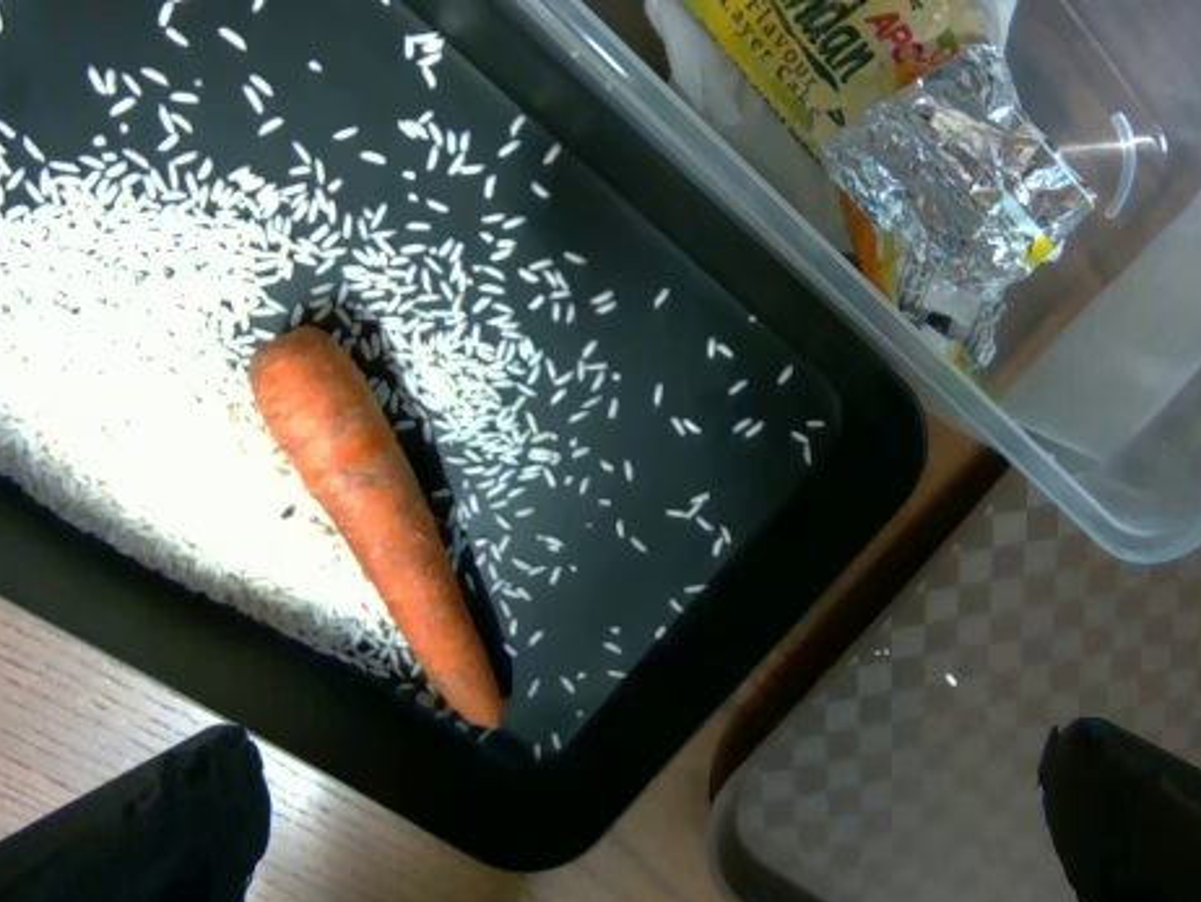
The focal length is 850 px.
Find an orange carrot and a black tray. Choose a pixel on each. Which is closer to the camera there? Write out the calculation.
Orange carrot: at (315, 401), depth ≈ 21.8 cm
Black tray: at (523, 809), depth ≈ 28.3 cm
Compare the depths: 21.8 < 28.3
Closer to the camera: orange carrot
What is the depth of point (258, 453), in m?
0.24
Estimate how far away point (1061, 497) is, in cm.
18.5
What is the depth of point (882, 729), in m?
0.31
